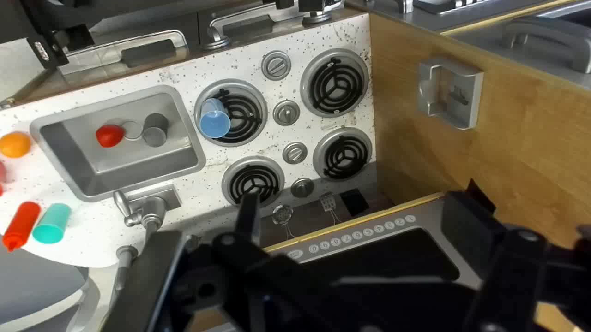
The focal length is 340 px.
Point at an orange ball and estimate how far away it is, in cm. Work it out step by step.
Pixel: (15, 142)
Opposite edges: (15, 132), (15, 157)
Span in pixels = 157 − 132 = 25 px
Actual span ≈ 4.1 cm
Depth = focal length × actual span ÷ span in pixels = 340 × 4.1 ÷ 25 = 55.8 cm
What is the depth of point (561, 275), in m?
0.111
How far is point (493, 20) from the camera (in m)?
0.449
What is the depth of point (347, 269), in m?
0.451
